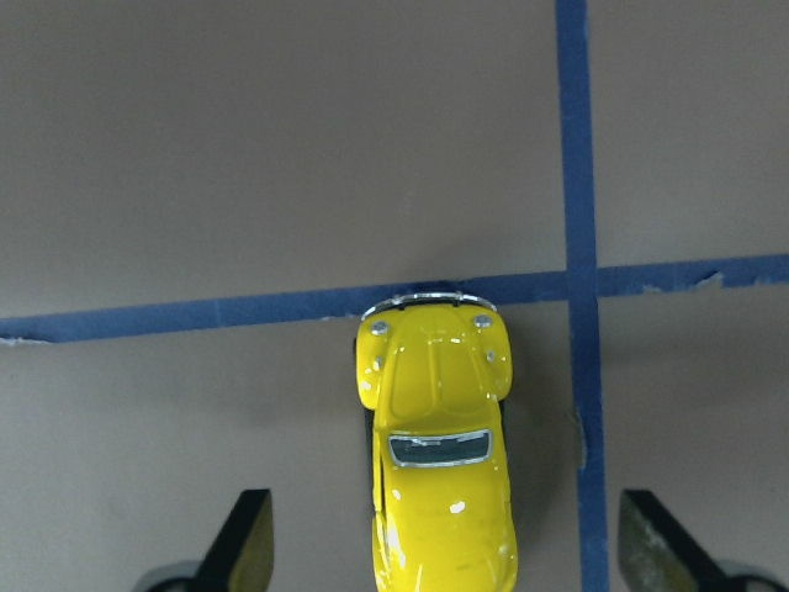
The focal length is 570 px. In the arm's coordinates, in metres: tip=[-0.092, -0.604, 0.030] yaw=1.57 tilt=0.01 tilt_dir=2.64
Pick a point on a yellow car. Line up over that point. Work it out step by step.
Yellow car: at (438, 469)
Going straight down, the gripper lands at: (441, 500)
Offset right in the image: about 0.000 m
Offset up in the image: about 0.008 m
Image right, in the arm's axes = (cos(yaw), sin(yaw)) = (cos(1.57), sin(1.57)) = (0.001, 1.000)
Image up, in the arm's axes = (-sin(yaw), cos(yaw)) = (-1.000, 0.001)
Move = offset right * image right + offset up * image up = 0.000 * (0.001, 1.000) + 0.008 * (-1.000, 0.001) = (-0.008, 0.000) m
Goal = tip + move = (-0.092, -0.604) + (-0.008, 0.000) = (-0.100, -0.604) m
Distance to move = sqrt((-0.008)^2 + 0.000^2) = 0.008 m
Lined up to begin with (within 0.02 m)? 0.008 < 0.02, so yes
